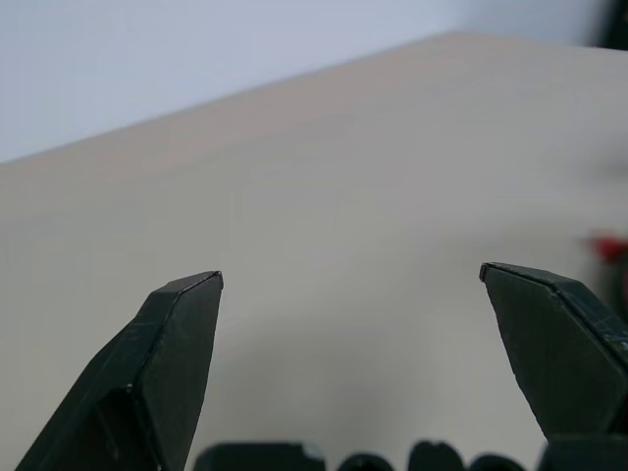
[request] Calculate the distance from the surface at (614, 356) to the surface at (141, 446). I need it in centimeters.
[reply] 7.8
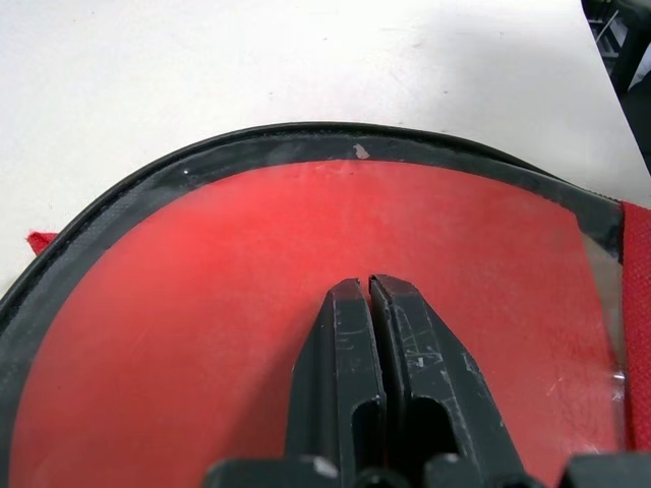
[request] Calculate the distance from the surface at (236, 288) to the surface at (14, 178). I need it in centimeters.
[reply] 11.5
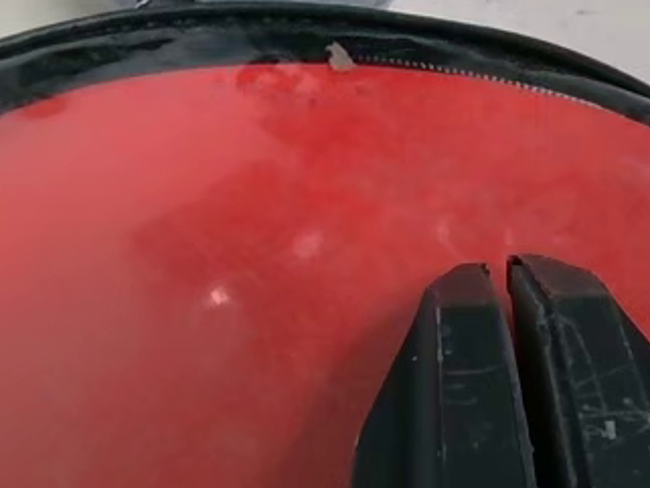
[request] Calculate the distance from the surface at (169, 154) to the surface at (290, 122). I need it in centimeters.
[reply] 2.0
